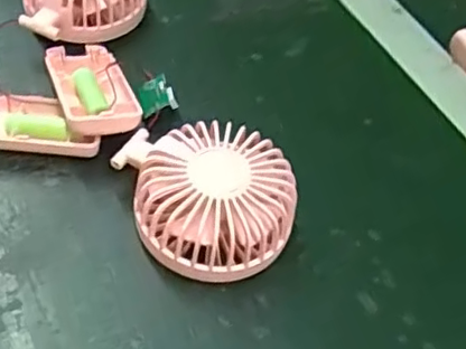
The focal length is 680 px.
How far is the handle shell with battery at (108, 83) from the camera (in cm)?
44.1
